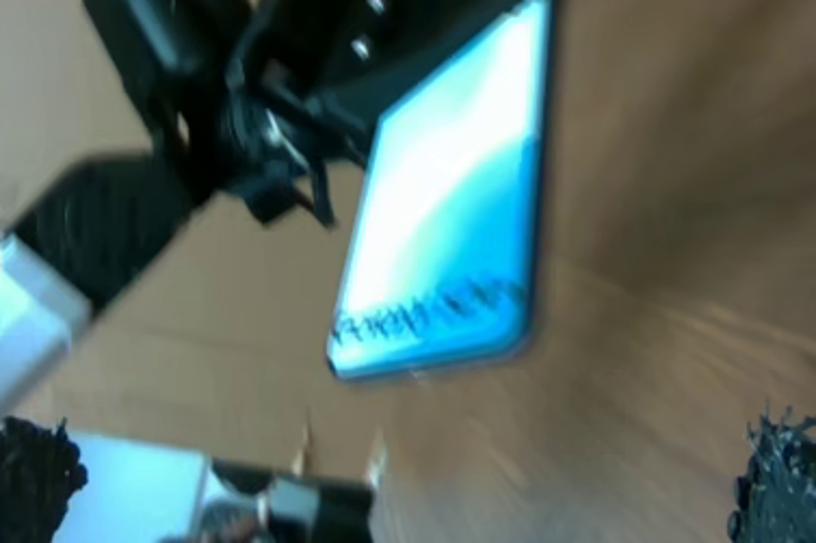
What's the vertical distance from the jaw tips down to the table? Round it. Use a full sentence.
To bring its tips level with the table, the hand must descend 21 centimeters.

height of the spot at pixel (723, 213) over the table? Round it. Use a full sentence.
Relative to the table, the height of the spot at pixel (723, 213) is 0 centimeters.

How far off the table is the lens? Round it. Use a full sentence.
The lens's height over the table is 23 centimeters.

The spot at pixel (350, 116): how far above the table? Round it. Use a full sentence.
Relative to the table, the height of the spot at pixel (350, 116) is 21 centimeters.

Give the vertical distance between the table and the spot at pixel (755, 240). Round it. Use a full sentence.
The spot at pixel (755, 240) is 0 centimeters above the table.

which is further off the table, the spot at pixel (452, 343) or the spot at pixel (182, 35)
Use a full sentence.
The one that's higher is the spot at pixel (182, 35).

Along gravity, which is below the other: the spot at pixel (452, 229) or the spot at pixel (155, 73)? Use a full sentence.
The one that's lower is the spot at pixel (452, 229).

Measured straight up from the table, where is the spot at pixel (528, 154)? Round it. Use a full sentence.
Relative to the table, the height of the spot at pixel (528, 154) is 17 centimeters.

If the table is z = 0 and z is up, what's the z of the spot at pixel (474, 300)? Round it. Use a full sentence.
The spot at pixel (474, 300) is 18 centimeters above the table.

